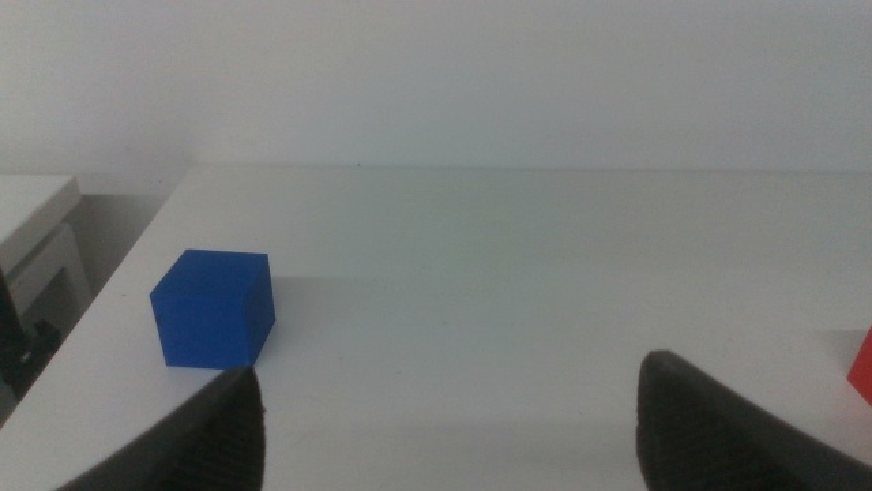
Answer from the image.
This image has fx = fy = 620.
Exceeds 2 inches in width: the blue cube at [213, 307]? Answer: Yes.
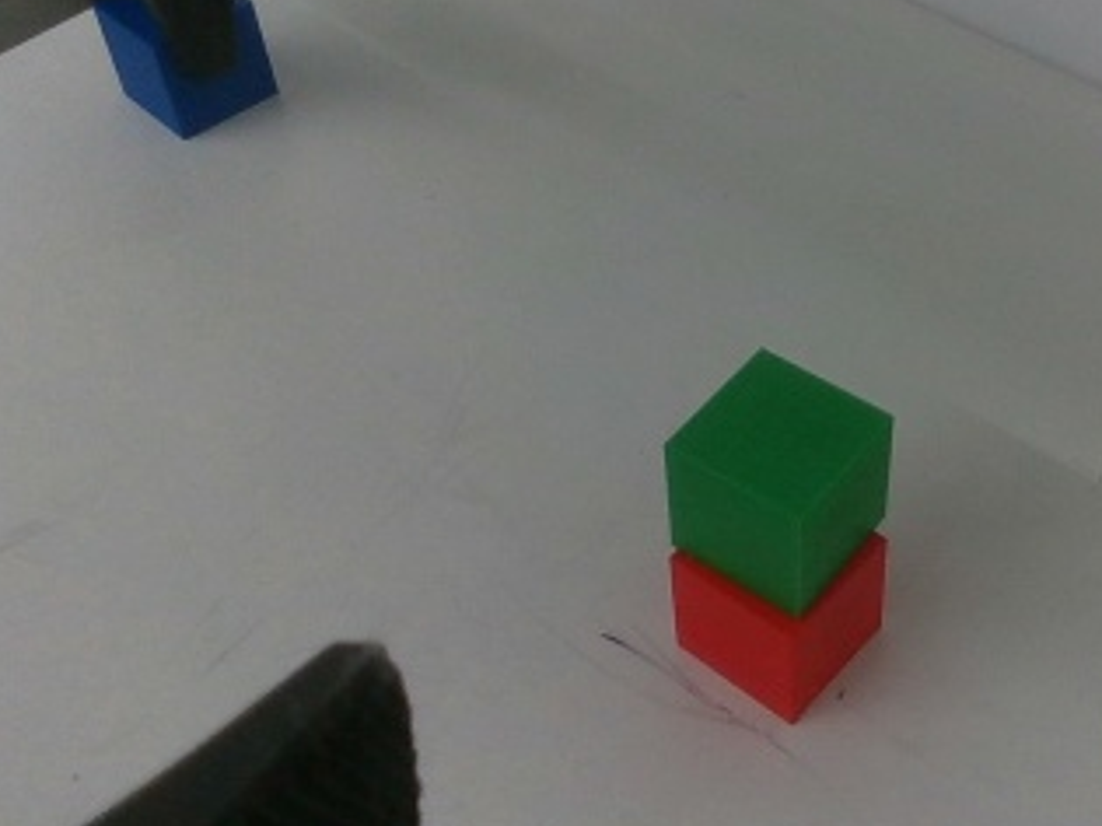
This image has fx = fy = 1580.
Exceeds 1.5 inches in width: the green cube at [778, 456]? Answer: Yes.
